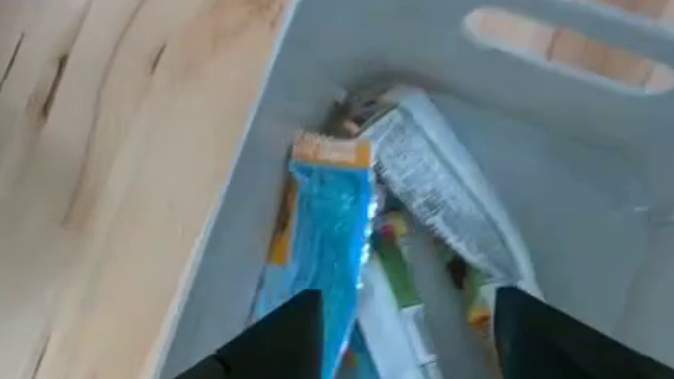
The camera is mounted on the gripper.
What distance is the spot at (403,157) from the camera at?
7.0 in.

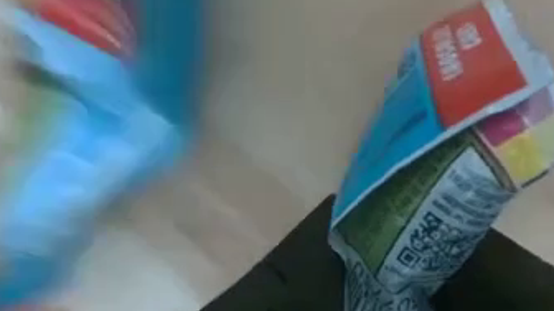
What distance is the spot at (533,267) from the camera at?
2.8 in.

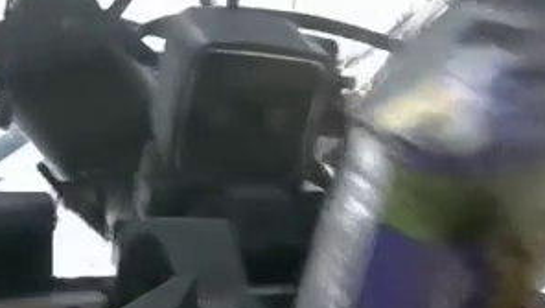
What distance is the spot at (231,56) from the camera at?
6.9 in.

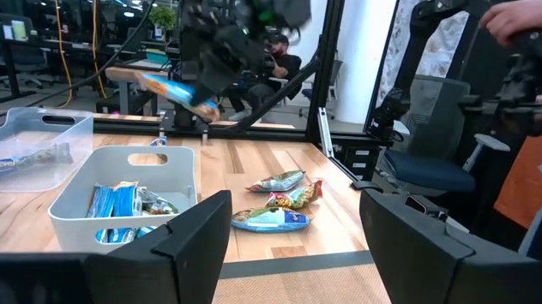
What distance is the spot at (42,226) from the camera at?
13.7 in.

